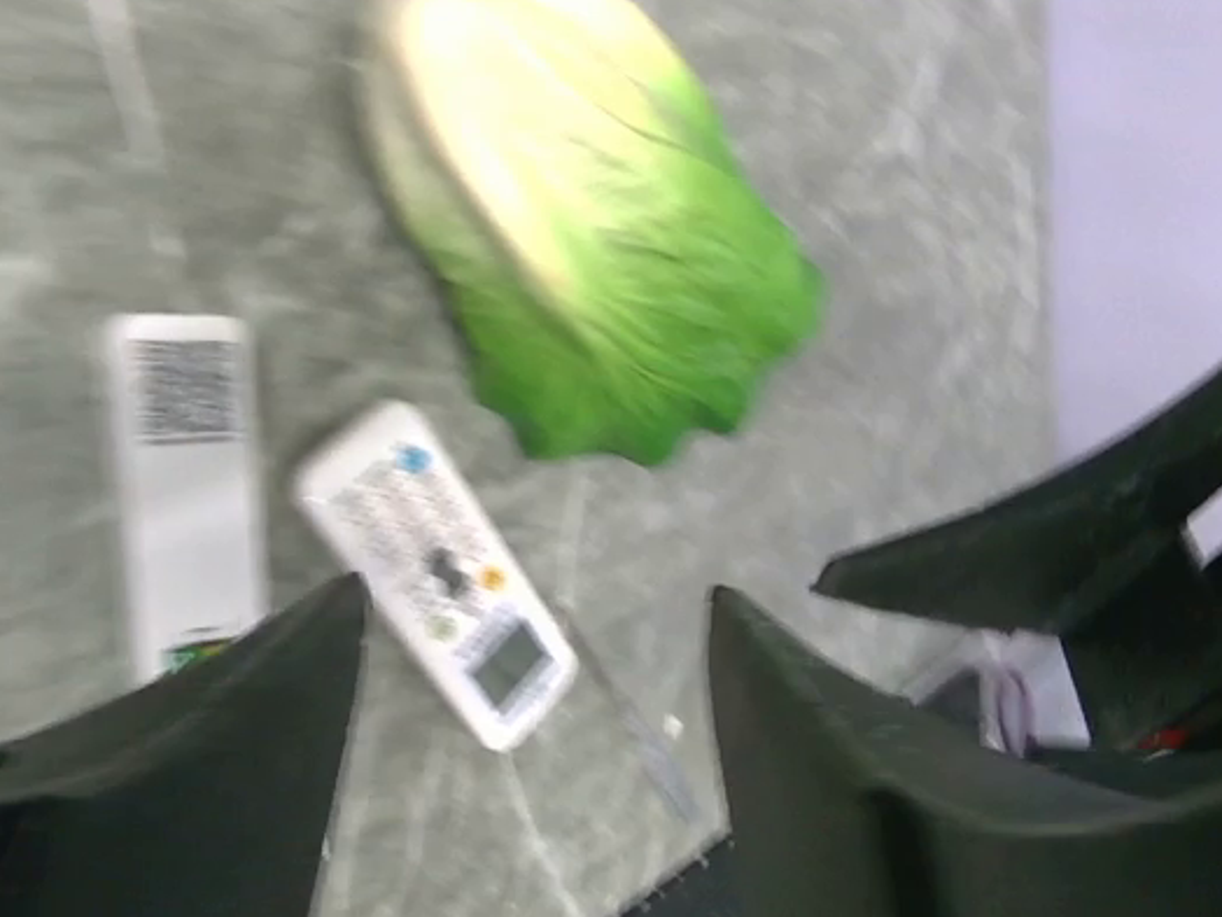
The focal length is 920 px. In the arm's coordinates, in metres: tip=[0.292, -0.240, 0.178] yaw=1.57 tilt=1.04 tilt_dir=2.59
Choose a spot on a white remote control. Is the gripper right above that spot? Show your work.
White remote control: at (383, 498)
Where the gripper would land: (213, 528)
Offset right in the picture ≈ 0.053 m
Offset up in the picture ≈ 0.007 m
Picture right, in the arm's axes = (cos(yaw), sin(yaw)) = (cos(1.57), sin(1.57)) = (0.001, 1.000)
Picture up, in the arm's axes = (-sin(yaw), cos(yaw)) = (-1.000, 0.001)
Move = offset right × picture right + offset up × picture up = 0.053 × (0.001, 1.000) + 0.007 × (-1.000, 0.001) = (-0.007, 0.053) m
Goal = tip + move = (0.292, -0.240) + (-0.007, 0.053) = (0.285, -0.187) m
Distance to move = √((-0.007)² + 0.053²) = 0.053 m
Lined up (within 0.02 m)? 0.053 ≥ 0.02, so no
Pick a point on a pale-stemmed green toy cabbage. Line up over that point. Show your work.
Pale-stemmed green toy cabbage: at (560, 171)
Where the gripper would land: (213, 528)
Offset right in the picture ≈ 0.073 m
Offset up in the picture ≈ 0.100 m
Picture right, in the arm's axes = (cos(yaw), sin(yaw)) = (cos(1.57), sin(1.57)) = (0.001, 1.000)
Picture up, in the arm's axes = (-sin(yaw), cos(yaw)) = (-1.000, 0.001)
Move = offset right × picture right + offset up × picture up = 0.073 × (0.001, 1.000) + 0.100 × (-1.000, 0.001) = (-0.100, 0.073) m
Goal = tip + move = (0.292, -0.240) + (-0.100, 0.073) = (0.192, -0.167) m
Distance to move = √((-0.100)² + 0.073²) = 0.124 m
Lined up already (within 0.02 m)? 0.124 ≥ 0.02, so no
